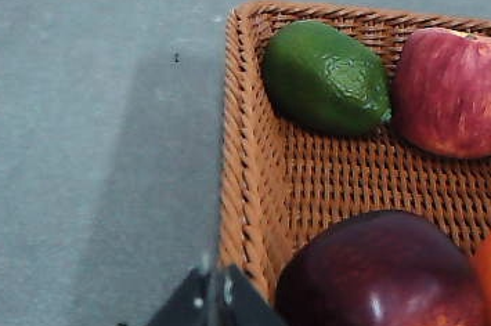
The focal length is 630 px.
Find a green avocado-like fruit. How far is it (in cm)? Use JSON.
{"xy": [324, 79], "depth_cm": 34.6}
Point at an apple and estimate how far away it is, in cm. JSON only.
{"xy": [459, 87], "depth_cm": 32.4}
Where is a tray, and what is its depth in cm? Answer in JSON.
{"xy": [293, 180], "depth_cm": 33.3}
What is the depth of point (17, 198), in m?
0.32
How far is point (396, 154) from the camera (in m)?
0.37
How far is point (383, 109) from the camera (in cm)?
34.8
